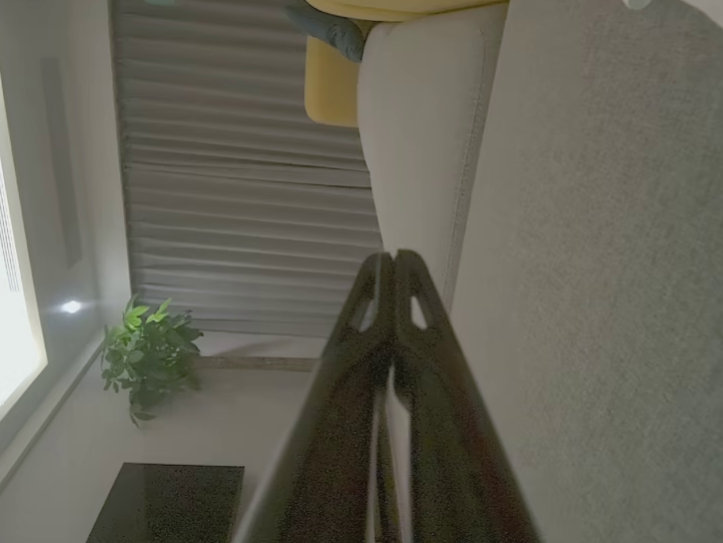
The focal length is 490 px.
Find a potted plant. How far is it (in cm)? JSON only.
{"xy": [148, 354], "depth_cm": 340.8}
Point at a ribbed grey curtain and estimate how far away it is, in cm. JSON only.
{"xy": [238, 157], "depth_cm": 378.7}
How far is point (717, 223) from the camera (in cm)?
15.2
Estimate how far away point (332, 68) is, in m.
2.678
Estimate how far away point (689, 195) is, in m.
0.164
